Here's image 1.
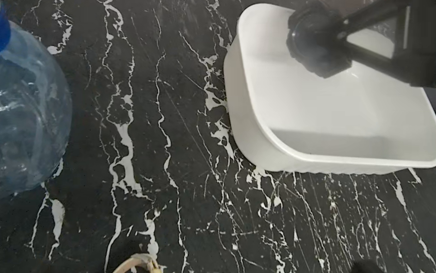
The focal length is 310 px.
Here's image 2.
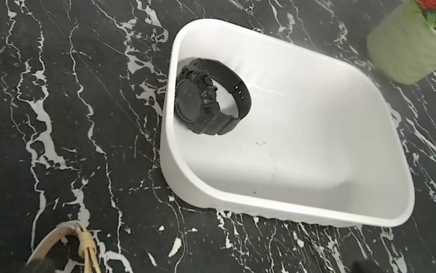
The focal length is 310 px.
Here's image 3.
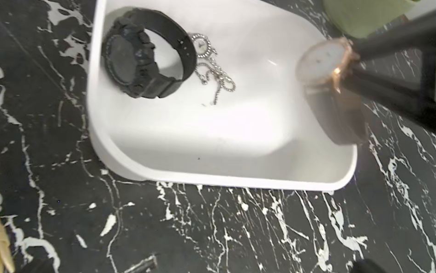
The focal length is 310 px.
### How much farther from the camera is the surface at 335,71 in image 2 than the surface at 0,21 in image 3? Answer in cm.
11.1

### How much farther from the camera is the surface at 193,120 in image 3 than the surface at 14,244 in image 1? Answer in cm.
7.5

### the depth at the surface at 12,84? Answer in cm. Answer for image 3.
21.7

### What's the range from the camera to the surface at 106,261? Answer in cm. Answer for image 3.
22.3

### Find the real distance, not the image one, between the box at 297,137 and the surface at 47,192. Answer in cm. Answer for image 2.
25.2

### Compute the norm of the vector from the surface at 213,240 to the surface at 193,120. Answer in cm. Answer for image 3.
9.8

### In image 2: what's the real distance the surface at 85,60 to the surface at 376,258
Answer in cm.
34.4

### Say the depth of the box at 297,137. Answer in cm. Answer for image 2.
35.5

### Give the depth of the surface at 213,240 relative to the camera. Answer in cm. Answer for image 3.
26.9

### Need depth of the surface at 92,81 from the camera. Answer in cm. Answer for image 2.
28.1

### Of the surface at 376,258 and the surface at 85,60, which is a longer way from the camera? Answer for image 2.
surface at 376,258

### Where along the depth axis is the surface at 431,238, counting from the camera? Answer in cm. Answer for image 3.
42.7

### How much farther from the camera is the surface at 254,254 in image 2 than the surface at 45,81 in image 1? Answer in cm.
12.2

